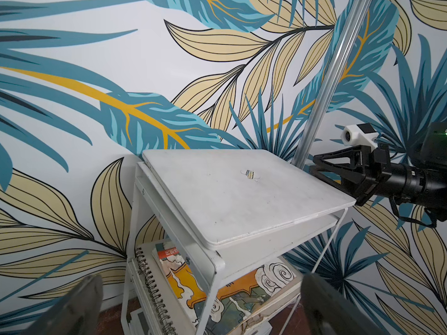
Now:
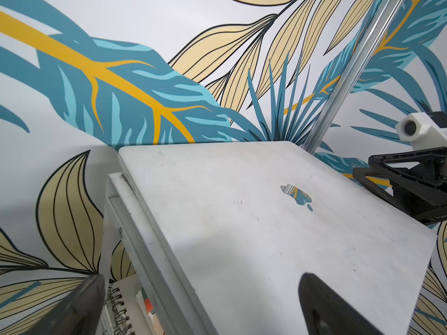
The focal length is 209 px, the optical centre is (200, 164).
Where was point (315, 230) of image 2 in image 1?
[254, 189]
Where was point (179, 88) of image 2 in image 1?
[179, 117]
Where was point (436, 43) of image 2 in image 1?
[382, 70]
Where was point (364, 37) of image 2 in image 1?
[328, 69]
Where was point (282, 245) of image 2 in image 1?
[227, 192]
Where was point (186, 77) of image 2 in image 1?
[183, 109]
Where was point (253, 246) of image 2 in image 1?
[208, 190]
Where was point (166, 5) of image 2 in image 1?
[168, 70]
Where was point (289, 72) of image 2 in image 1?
[264, 100]
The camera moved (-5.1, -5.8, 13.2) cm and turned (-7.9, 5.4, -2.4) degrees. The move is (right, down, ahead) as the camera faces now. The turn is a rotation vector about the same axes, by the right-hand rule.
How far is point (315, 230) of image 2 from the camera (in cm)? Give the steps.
Same point in image 1: (254, 189)
Lens distortion: small
Corrected for the turn = (254, 189) rotated by (7.9, -5.4, 2.4) degrees = (233, 162)
Shift in x = 233 - 315 = -82 px
Pixels from centre = 233 - 200 = 33 px
Depth = (focal length * move right - pixels from centre * move ahead) / shift = (209 * (-5.1) - 33 * 13.2) / (-82) = (-1065.9 - 435.6) / (-82) = -1501.5 / (-82) = 18.3 cm
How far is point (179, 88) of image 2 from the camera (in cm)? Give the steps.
Same point in image 1: (179, 117)
Lens distortion: small, but non-square pixels can throw off triangulation
Depth by eye ~ 28.8 cm
